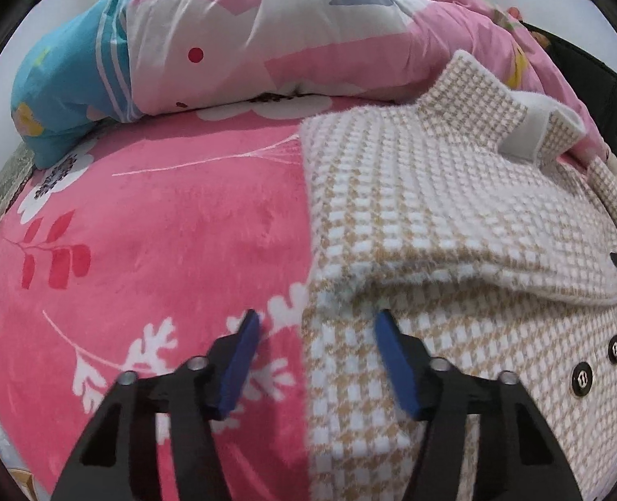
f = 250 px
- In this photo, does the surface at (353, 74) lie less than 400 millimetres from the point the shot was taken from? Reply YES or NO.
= YES
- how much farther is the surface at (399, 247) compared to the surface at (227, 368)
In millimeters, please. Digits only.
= 27
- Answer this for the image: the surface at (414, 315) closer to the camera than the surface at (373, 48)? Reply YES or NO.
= YES
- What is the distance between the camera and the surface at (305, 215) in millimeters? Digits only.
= 168
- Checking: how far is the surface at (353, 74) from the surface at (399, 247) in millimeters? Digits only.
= 257
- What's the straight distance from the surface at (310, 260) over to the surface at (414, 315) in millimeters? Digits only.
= 67
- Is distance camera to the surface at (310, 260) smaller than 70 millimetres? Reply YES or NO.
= NO
